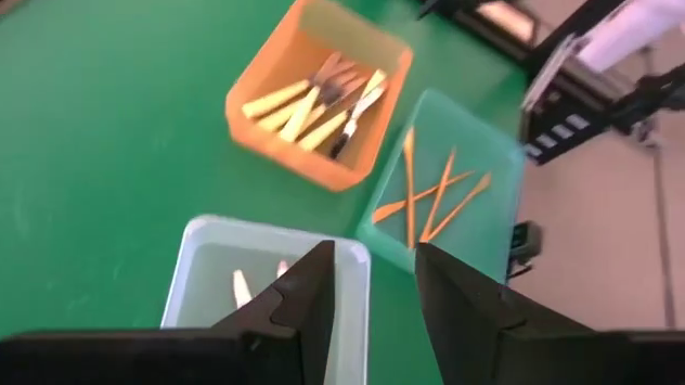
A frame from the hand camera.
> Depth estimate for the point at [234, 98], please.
Looking through the camera, the point at [234, 98] is about 16.3 inches away.
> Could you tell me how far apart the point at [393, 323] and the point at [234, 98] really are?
The real-world distance between the point at [393, 323] and the point at [234, 98] is approximately 13.0 inches.
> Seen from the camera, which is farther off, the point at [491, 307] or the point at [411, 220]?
Comparing the point at [491, 307] with the point at [411, 220], the object at greater depth is the point at [411, 220].
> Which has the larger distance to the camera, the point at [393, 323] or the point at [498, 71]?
When the point at [393, 323] and the point at [498, 71] are compared by camera distance, the farther is the point at [498, 71].
